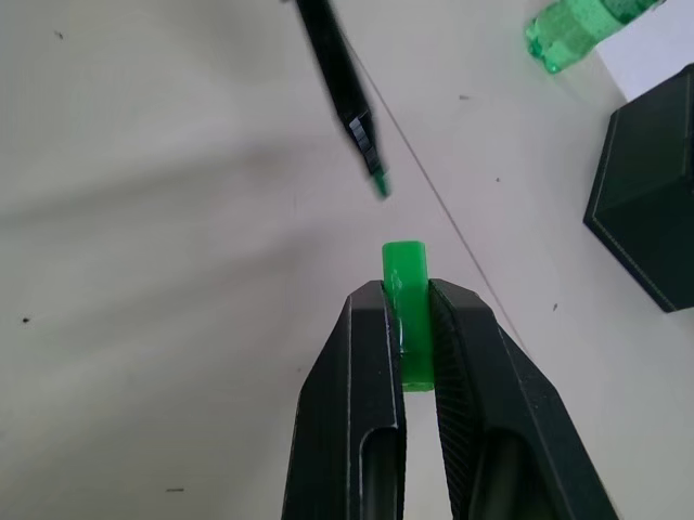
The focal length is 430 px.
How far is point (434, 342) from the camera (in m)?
0.087
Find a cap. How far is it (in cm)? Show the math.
Location: (407, 286)
Endpoints: (402, 240), (417, 390)
Apparent span = sqrt((417 - 402)**2 + (390 - 240)**2) = 151 px
Actual span ~ 3.3 cm
Distance = focal length * actual span / apparent span = 430 * 3.3 / 151 = 9.4 cm
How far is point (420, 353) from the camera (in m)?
0.088
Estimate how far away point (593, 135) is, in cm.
44.5
